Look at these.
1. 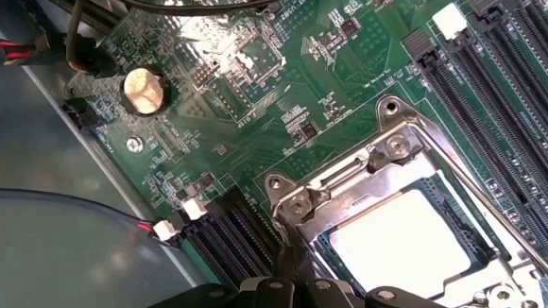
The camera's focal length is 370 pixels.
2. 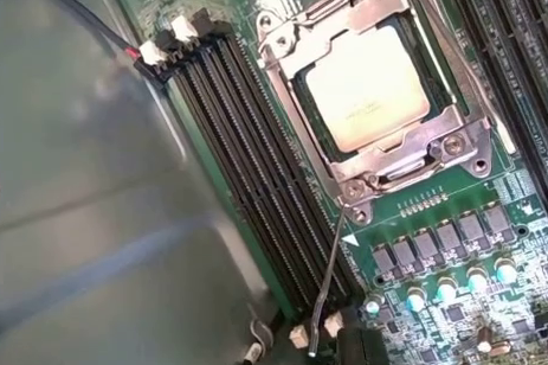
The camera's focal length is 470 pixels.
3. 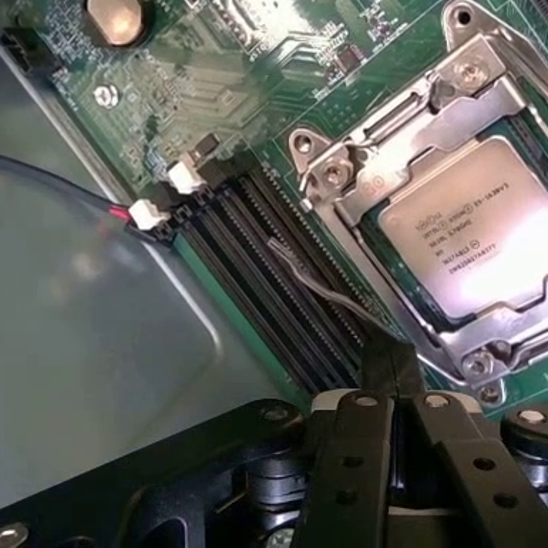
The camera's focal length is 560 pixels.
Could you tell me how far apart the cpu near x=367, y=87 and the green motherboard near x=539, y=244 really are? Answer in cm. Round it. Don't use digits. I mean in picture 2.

ten centimetres

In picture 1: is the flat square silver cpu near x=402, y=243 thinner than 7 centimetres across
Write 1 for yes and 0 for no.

1

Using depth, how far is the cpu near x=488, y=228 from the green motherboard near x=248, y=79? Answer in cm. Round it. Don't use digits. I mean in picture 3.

eight centimetres

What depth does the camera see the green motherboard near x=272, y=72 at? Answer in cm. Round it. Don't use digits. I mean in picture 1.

fifteen centimetres

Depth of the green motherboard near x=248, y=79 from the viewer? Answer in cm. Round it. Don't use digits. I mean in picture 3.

seventeen centimetres

